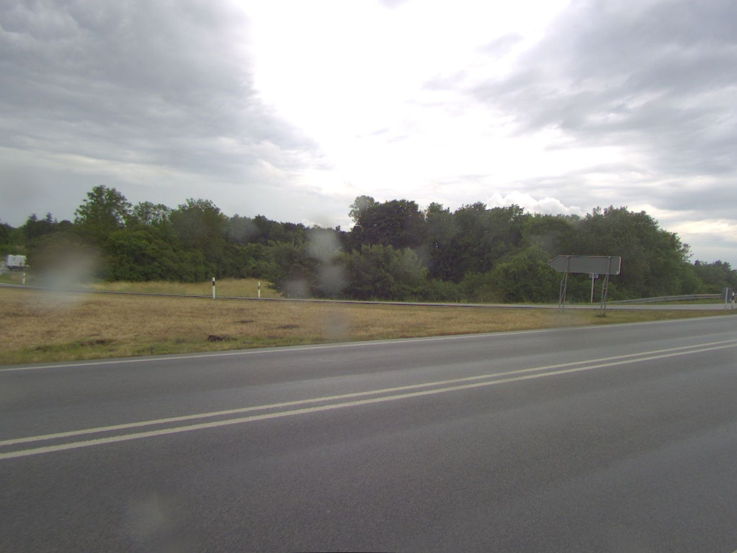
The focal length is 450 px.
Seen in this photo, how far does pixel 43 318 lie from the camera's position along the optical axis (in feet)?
39.0

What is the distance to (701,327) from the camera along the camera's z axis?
14602mm

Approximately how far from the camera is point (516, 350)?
954 cm

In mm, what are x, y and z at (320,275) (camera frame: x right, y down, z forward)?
(-4804, -65, 44677)

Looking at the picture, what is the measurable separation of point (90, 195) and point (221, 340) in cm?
6855

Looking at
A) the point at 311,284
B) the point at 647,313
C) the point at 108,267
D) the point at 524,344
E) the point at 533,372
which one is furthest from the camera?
the point at 108,267

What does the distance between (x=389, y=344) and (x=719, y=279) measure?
1075 inches

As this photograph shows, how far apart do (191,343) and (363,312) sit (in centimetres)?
850

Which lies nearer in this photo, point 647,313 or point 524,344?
point 524,344

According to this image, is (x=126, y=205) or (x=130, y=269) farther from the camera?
(x=126, y=205)

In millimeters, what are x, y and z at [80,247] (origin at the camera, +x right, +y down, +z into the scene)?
(-34901, -3331, 53343)

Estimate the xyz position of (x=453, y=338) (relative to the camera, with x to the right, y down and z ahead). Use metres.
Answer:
(2.02, 1.43, 11.01)

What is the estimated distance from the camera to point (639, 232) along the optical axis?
5441cm

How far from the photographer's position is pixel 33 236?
182 ft

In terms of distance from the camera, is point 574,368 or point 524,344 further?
point 524,344

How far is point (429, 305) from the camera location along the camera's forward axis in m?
22.2

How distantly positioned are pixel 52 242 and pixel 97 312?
48756mm

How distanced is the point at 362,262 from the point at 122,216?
45169 mm

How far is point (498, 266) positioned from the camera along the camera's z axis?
50.3m

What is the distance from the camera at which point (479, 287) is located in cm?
4921

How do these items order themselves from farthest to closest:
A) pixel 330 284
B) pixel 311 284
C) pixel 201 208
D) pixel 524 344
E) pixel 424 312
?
pixel 201 208, pixel 311 284, pixel 330 284, pixel 424 312, pixel 524 344

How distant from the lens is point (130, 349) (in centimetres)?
832

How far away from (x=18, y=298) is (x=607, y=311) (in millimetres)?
24872
